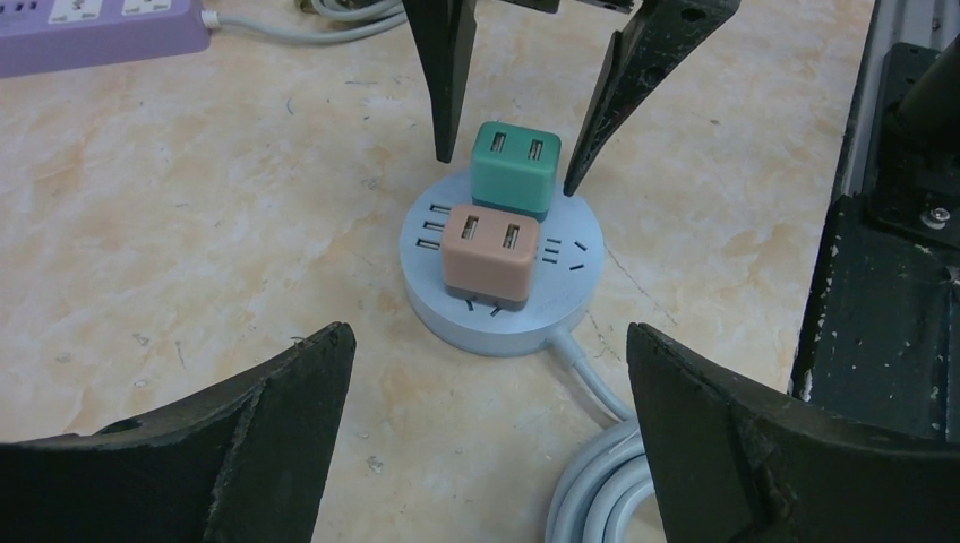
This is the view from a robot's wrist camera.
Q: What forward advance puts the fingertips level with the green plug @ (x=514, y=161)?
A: 10.3 cm
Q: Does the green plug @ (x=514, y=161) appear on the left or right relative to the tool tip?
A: right
